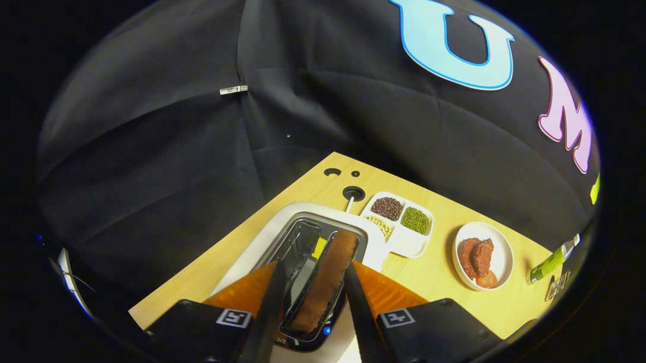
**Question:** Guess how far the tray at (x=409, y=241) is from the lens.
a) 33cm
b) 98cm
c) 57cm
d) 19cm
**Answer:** a

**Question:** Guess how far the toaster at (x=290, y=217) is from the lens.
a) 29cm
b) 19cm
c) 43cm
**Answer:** b

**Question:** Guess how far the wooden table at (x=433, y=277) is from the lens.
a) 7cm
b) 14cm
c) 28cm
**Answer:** c

